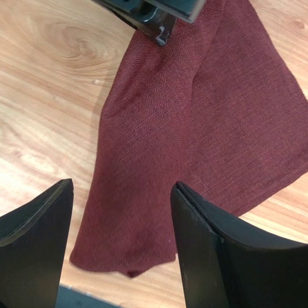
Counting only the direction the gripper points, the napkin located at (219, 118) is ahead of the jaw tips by 8.0 centimeters.
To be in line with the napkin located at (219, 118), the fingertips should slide 7.7 centimeters to the right.
